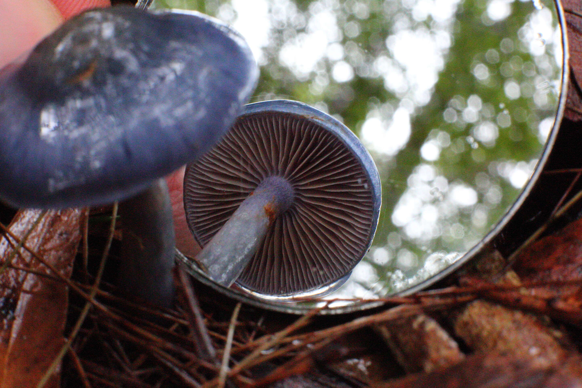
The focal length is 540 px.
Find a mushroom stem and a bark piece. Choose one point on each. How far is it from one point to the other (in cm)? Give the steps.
Mushroom stem: pixel (147, 245), depth ~ 9.2 cm
Bark piece: pixel (421, 343), depth ~ 8.1 cm
Gap across the image ~ 4.6 cm
Depth gap = 9.2 - 8.1 = 1.1 cm
Distance = sqrt(gap across the image**2 + depth gap**2) = sqrt(4.6**2 + 1.1**2) = 4.7 cm
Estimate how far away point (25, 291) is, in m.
0.092
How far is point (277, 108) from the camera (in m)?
0.131
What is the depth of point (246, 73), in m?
0.082
